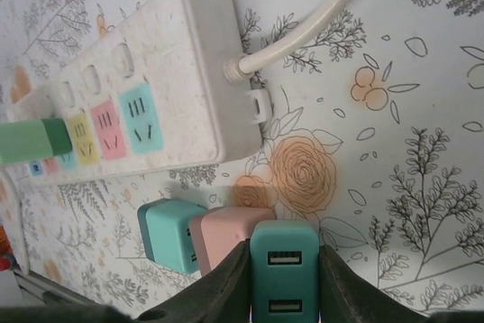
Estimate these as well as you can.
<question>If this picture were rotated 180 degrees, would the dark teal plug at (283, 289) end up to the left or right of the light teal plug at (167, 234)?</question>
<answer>left</answer>
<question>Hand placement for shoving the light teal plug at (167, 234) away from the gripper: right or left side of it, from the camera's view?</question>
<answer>right</answer>
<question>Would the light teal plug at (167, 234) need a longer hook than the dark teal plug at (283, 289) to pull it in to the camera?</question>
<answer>yes</answer>
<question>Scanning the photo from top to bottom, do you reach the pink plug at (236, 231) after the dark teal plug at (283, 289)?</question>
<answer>no</answer>
